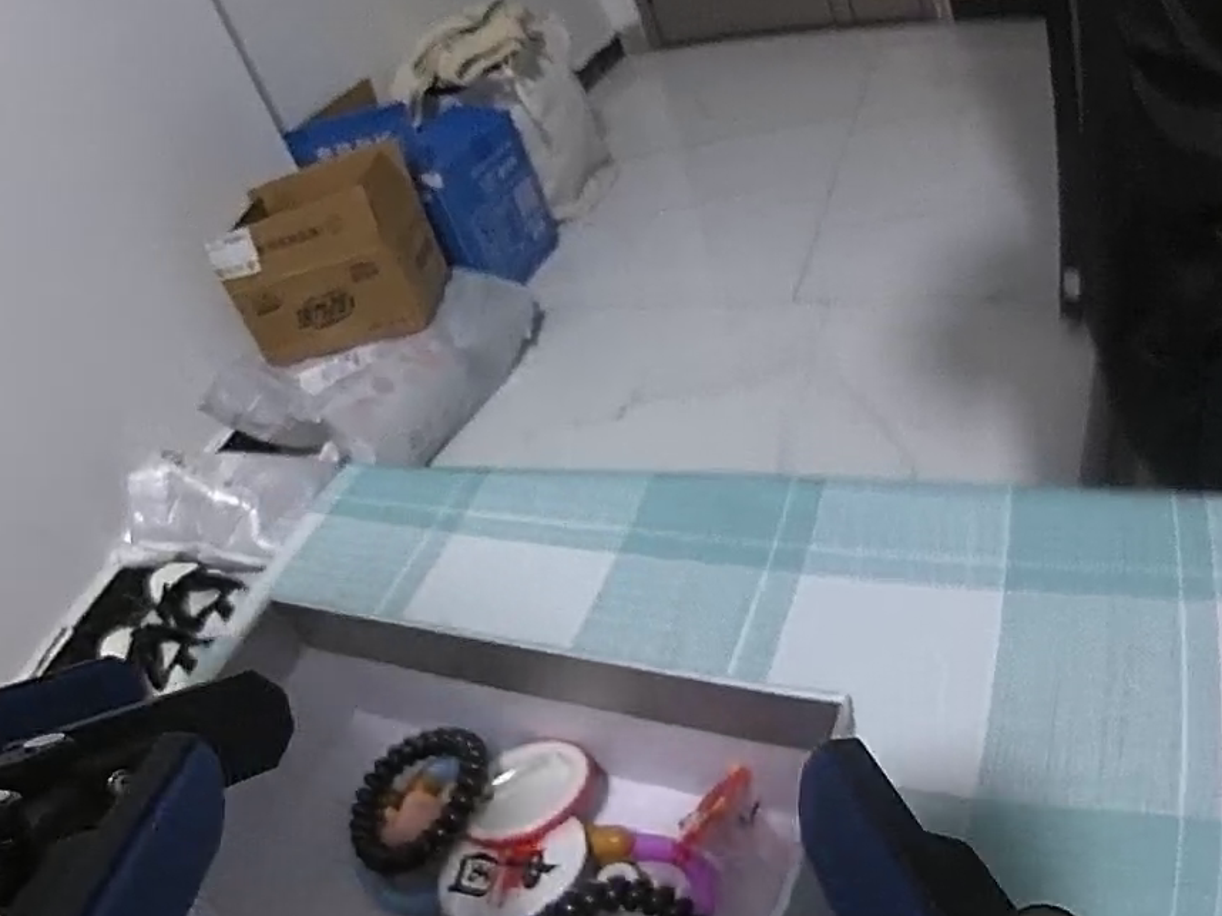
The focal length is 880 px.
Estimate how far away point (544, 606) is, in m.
0.320
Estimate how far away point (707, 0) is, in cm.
216.0
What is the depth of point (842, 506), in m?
0.304
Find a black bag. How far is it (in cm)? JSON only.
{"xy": [1194, 262], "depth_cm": 30.6}
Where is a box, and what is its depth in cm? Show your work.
Pixel: (332, 262)
Edge pixels: (233, 302), (427, 222)
Span in the image = √((427 - 233)² + (302 - 222)²) = 210 px
Actual span ≈ 29.3 cm
Depth = focal length × actual span / span in the image = 880 × 29.3 / 210 = 122.8 cm
